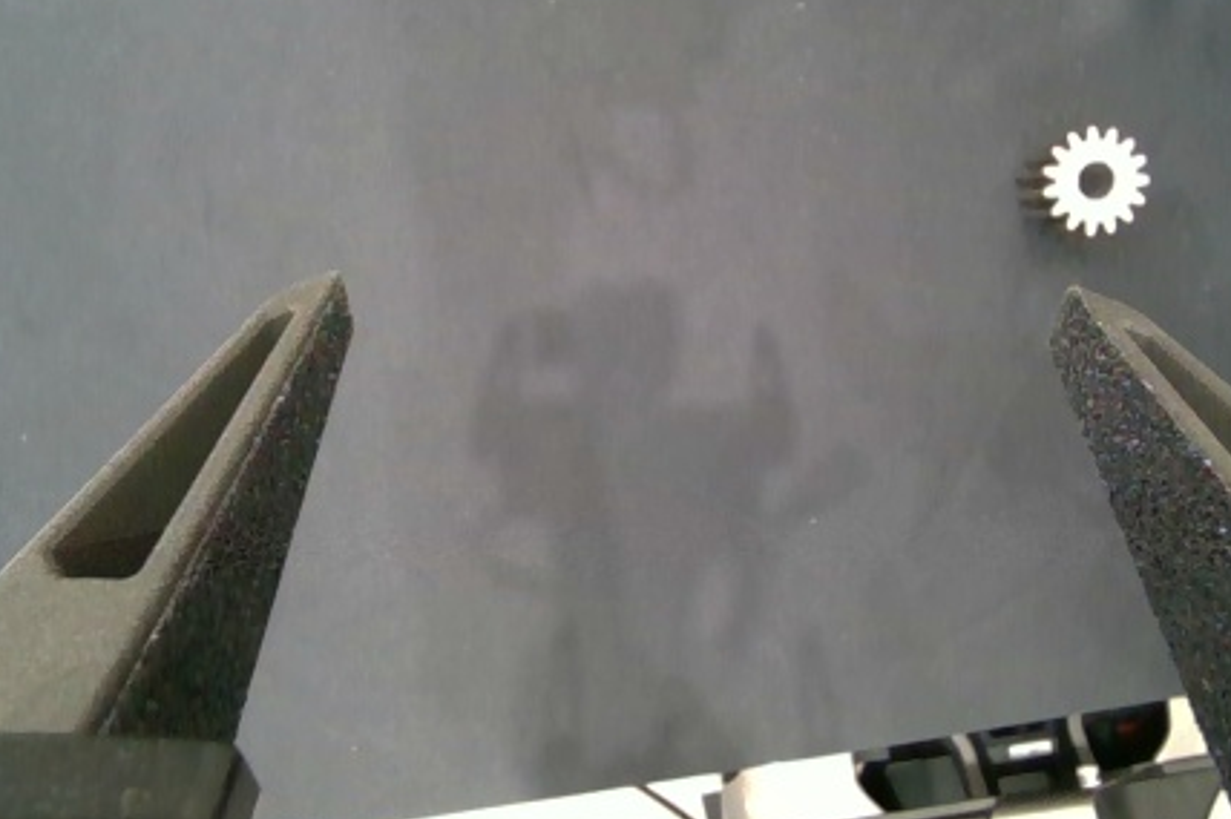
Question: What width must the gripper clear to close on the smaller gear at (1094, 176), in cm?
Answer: Close to 3.8 centimetres.

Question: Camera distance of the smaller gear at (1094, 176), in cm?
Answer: Its depth is about 37.4 centimetres.

